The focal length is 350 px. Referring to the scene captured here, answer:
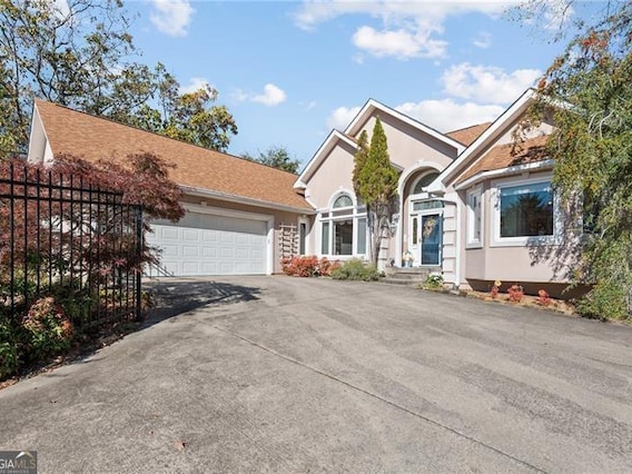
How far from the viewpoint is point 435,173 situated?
13196 mm

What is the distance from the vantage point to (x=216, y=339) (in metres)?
5.33

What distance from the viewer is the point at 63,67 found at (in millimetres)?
20919

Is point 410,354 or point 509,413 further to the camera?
point 410,354

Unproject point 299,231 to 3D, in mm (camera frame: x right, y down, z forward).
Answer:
(-771, -245, 17006)

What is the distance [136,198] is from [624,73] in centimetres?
979

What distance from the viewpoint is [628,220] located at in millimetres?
7112

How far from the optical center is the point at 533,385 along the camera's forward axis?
151 inches

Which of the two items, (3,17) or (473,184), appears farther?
(3,17)

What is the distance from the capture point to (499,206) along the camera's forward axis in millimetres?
9489

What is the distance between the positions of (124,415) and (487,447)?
3074 mm

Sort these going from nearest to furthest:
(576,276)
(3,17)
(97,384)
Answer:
(97,384)
(576,276)
(3,17)

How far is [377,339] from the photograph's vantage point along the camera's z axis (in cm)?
544

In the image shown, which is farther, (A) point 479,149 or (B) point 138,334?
(A) point 479,149

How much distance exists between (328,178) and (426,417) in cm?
1416

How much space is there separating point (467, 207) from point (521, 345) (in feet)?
21.4

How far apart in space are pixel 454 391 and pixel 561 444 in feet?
3.46

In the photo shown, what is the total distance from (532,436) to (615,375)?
2336 millimetres

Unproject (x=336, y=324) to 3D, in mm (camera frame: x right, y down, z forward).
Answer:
(376, 1579, 6333)

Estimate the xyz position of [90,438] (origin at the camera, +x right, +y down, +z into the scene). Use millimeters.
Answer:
(-1783, 1600, 2819)

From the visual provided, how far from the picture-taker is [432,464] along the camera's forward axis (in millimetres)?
2466

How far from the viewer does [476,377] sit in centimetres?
403

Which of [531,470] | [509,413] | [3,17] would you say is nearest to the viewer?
[531,470]
